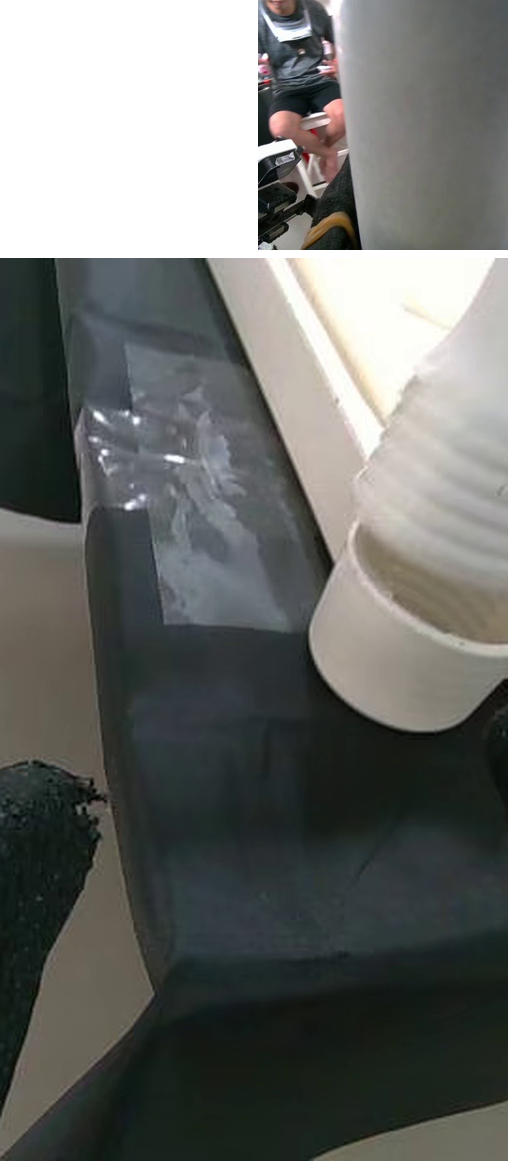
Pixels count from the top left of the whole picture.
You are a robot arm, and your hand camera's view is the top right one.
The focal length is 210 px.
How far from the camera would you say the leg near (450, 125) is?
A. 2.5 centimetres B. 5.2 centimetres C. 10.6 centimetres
B.
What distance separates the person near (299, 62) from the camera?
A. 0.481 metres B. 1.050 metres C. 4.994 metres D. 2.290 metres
B.
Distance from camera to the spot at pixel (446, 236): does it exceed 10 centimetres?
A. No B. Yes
A.
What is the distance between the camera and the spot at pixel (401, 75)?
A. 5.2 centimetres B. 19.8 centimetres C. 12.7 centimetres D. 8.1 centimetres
A.
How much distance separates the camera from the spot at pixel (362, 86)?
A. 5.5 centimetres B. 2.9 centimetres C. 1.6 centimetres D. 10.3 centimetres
A.
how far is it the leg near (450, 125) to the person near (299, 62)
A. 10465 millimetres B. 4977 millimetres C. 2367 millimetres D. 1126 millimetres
D.
